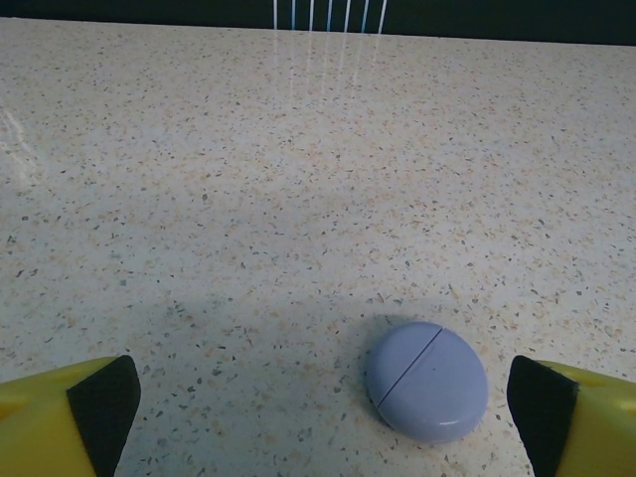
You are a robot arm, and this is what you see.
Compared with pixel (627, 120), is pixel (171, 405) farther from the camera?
Nope.
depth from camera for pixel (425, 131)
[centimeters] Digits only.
29.8
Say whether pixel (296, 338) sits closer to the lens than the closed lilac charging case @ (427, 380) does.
Nope.
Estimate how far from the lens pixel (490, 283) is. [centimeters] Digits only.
21.0
